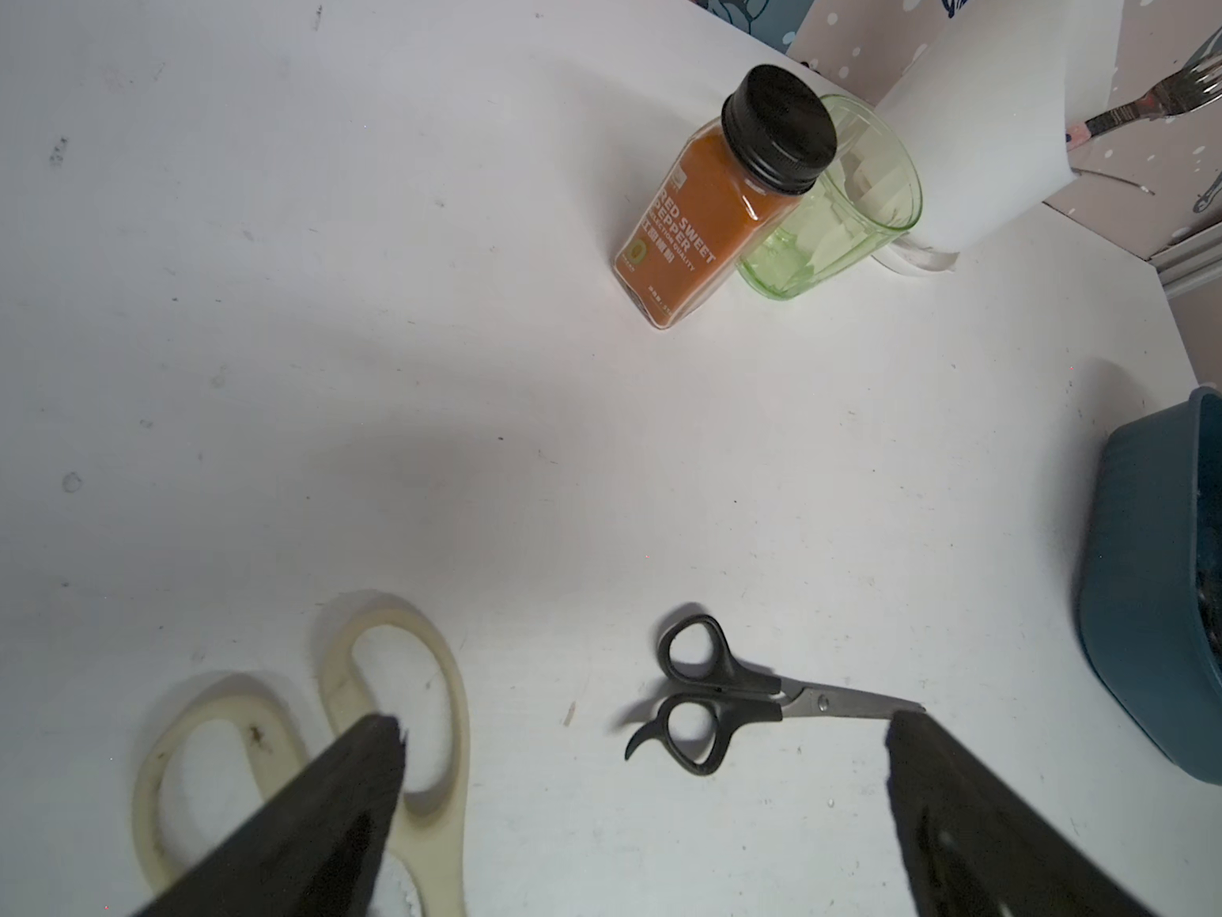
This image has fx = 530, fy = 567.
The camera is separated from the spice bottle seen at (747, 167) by 19 cm.
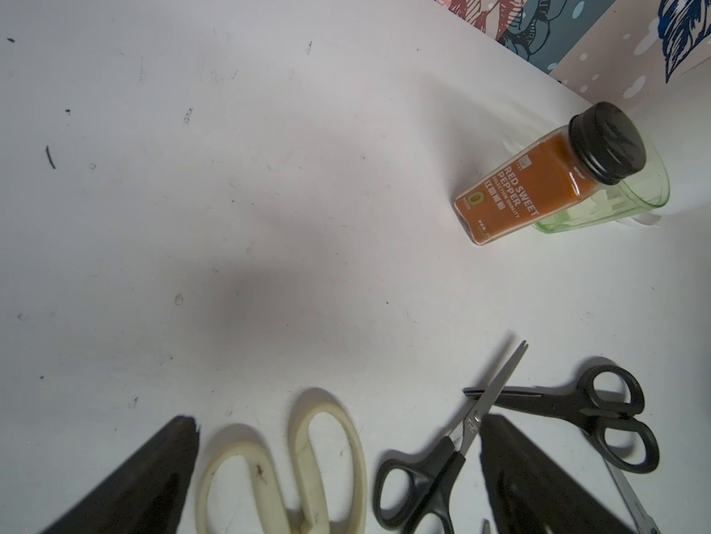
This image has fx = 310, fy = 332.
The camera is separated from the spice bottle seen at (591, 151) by 17 cm.
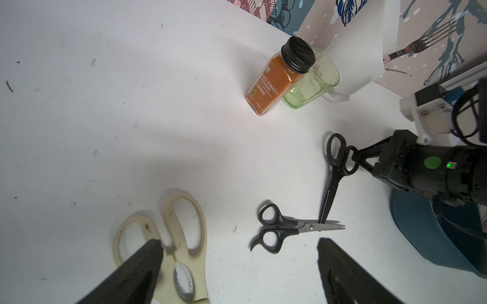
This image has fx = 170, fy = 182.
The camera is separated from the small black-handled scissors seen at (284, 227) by 23 cm.
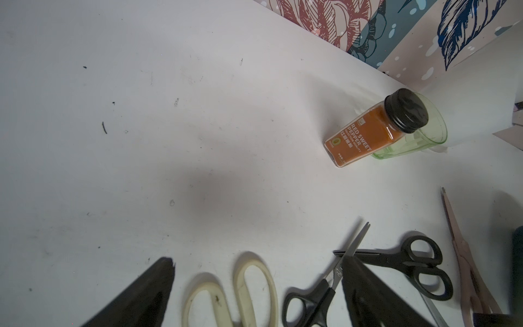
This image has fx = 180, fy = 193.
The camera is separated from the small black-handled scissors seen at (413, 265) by 24 cm.
